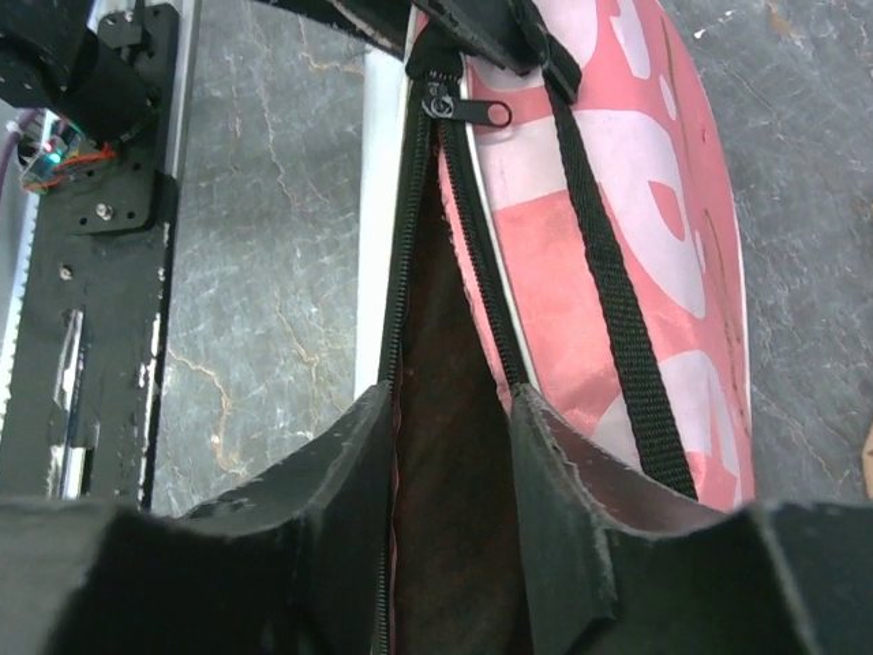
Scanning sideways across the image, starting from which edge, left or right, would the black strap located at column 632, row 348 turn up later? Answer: Left.
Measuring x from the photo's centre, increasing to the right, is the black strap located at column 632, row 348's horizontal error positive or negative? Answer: Positive.
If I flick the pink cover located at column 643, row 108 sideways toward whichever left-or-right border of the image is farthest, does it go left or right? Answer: Left.
